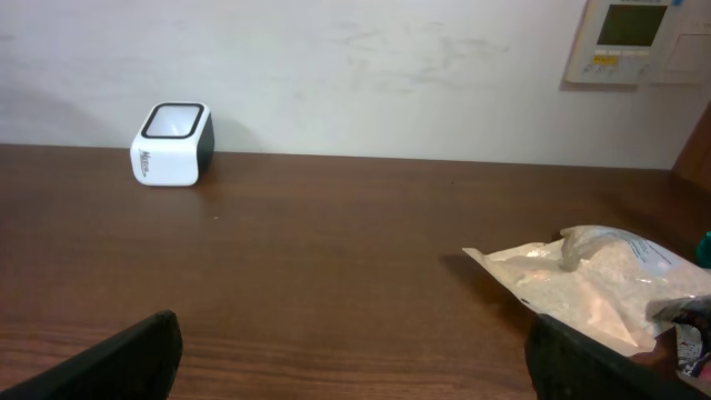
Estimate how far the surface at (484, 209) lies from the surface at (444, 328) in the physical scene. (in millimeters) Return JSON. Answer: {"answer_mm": 226}
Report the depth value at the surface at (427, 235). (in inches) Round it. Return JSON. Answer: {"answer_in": 17}
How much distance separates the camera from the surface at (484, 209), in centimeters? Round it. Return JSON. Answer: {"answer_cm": 49}
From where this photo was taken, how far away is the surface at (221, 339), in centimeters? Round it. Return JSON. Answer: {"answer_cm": 29}
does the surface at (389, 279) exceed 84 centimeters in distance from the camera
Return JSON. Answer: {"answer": false}
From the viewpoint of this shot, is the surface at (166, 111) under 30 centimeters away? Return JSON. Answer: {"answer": false}
